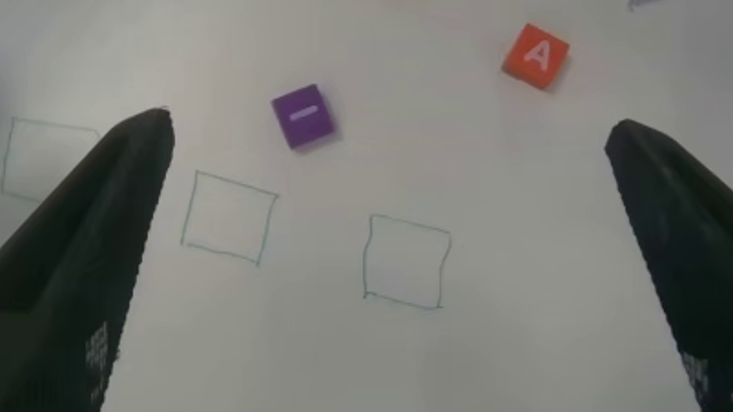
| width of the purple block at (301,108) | 29 mm |
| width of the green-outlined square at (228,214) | 52 mm |
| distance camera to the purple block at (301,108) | 358 mm |
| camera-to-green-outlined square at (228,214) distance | 364 mm |
